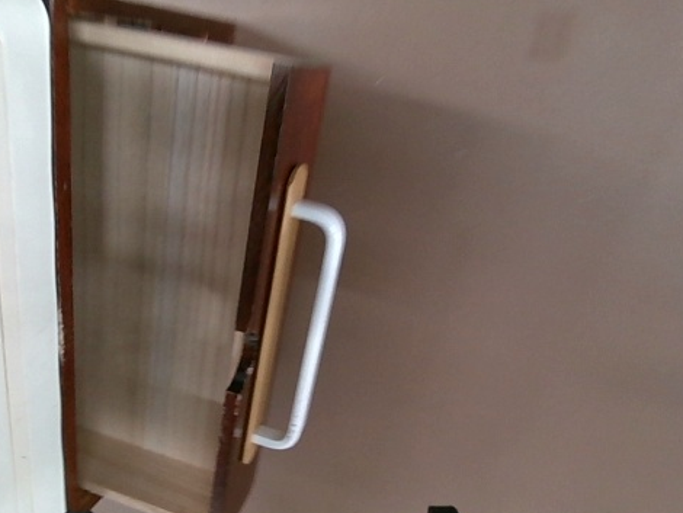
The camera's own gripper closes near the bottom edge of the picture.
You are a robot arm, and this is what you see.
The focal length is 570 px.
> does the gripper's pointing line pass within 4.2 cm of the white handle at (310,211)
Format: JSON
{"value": false}
